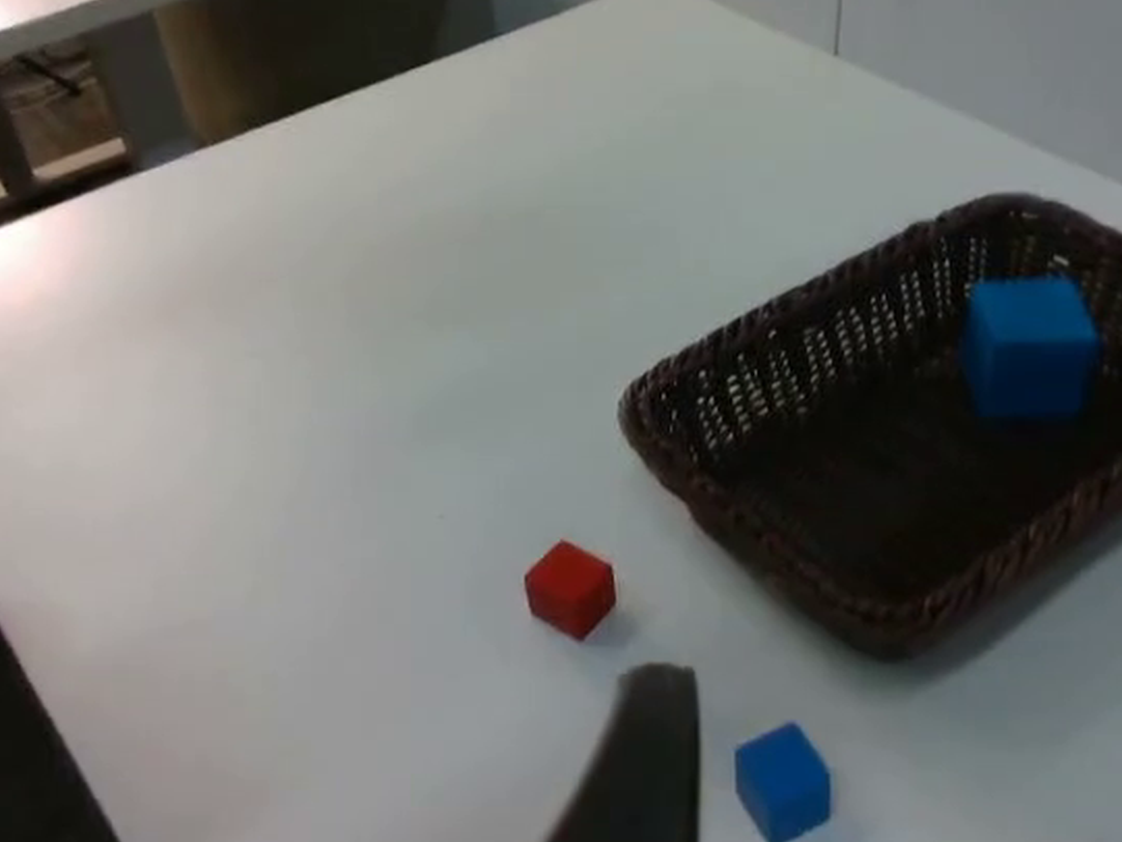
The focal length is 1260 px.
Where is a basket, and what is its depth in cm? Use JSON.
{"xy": [816, 432], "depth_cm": 64.5}
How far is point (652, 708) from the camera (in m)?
0.105
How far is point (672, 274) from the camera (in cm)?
77.4
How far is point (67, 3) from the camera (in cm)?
105.0
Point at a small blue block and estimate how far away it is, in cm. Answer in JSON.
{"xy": [782, 784], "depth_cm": 47.7}
